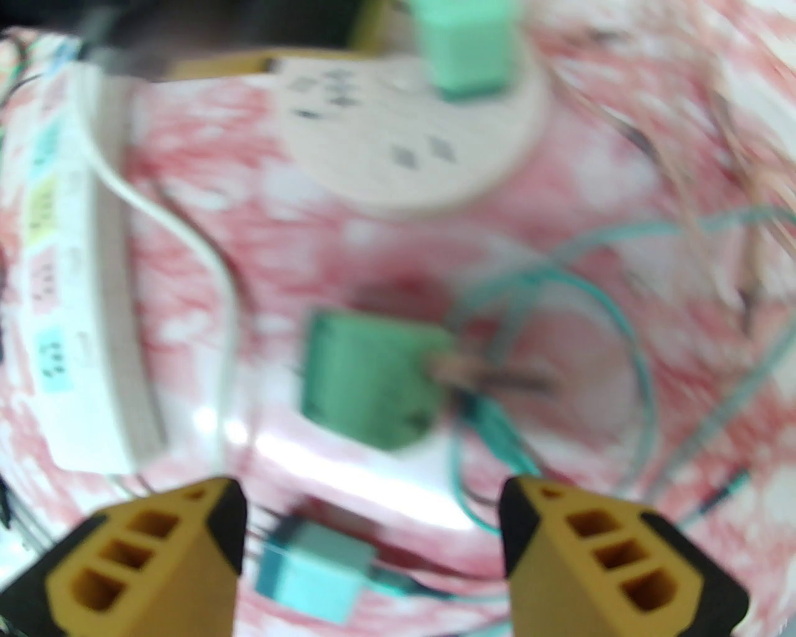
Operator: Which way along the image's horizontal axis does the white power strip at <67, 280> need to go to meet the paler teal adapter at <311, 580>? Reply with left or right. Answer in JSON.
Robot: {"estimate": "right"}
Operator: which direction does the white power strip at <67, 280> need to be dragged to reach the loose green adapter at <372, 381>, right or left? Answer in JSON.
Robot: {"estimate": "right"}
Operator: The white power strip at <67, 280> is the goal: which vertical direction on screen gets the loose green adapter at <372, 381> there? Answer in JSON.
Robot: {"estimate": "up"}
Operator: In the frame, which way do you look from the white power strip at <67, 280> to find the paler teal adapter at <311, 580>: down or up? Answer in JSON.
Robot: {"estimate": "down"}
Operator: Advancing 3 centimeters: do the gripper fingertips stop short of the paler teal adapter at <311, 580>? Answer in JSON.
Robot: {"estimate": false}
